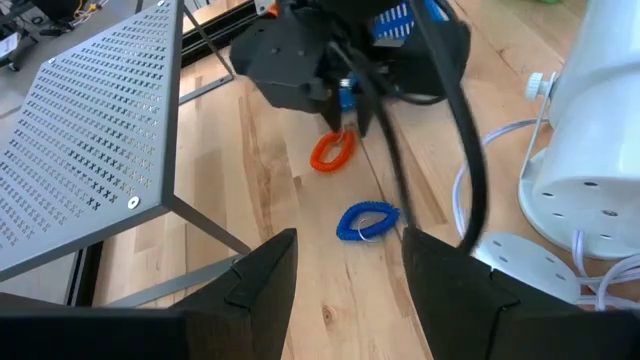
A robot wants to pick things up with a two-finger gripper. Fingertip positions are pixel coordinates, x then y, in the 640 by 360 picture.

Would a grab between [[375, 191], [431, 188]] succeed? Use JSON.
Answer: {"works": true}

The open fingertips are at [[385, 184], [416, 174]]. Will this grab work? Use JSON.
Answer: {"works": true}

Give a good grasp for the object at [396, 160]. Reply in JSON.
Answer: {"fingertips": [[386, 183], [415, 175]]}

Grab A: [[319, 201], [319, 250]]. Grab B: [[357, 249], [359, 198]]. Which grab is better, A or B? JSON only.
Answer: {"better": "B", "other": "misses"}

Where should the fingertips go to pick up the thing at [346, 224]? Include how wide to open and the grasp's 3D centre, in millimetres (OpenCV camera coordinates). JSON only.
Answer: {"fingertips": [[368, 194], [368, 252]], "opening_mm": 59, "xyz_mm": [44, 37, 309]}

